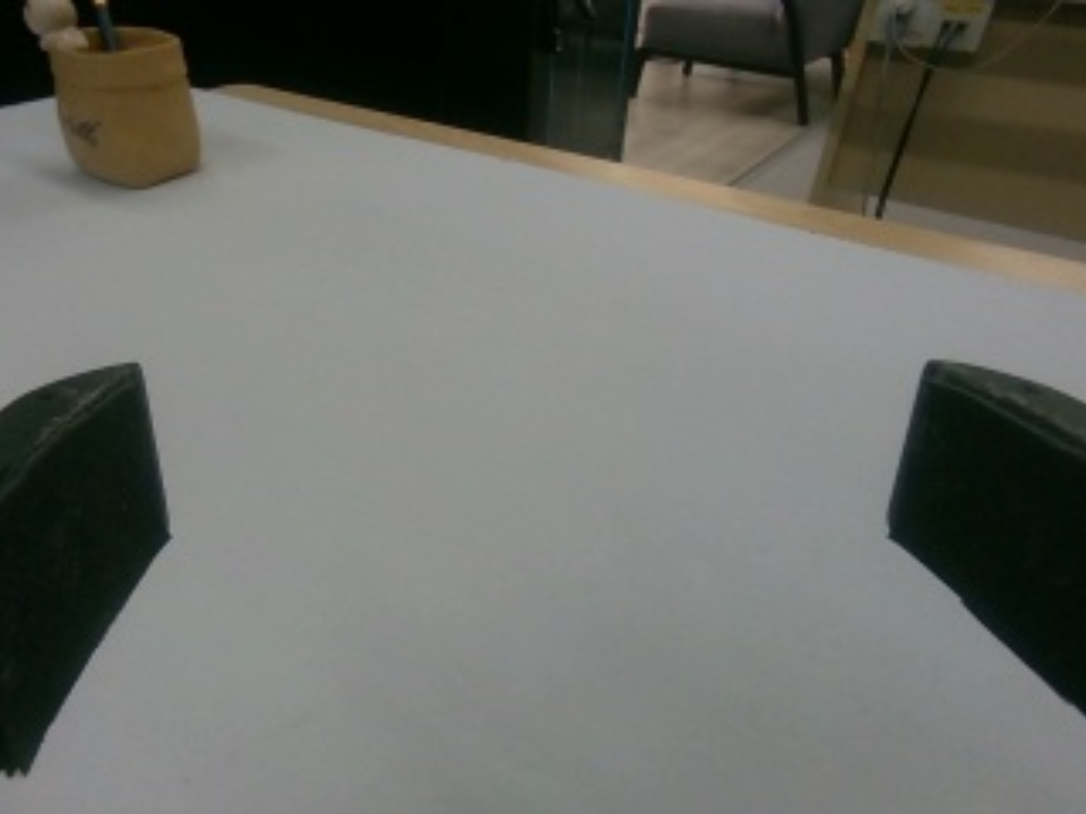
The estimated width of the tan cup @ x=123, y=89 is 7.4 centimetres.
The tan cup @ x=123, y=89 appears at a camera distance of 41.4 centimetres.
